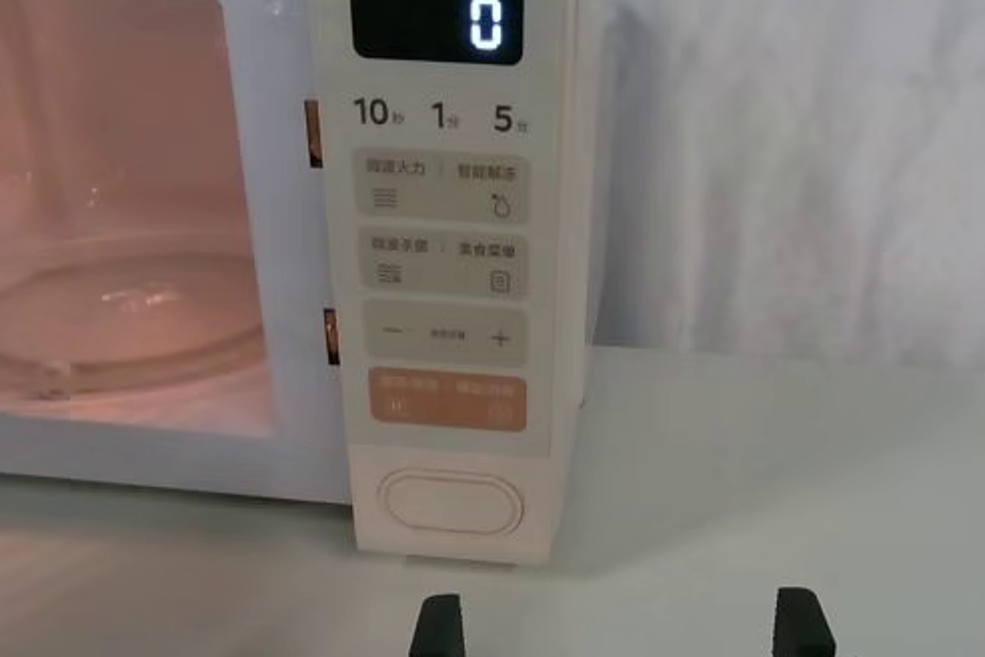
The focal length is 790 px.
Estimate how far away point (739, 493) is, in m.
0.398
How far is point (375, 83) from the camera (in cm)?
24.4
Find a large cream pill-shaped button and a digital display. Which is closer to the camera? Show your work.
Large cream pill-shaped button: at (469, 503), depth ≈ 30.8 cm
Digital display: at (407, 17), depth ≈ 23.5 cm
Depths: 23.5 < 30.8
Closer: digital display
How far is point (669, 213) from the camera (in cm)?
59.9
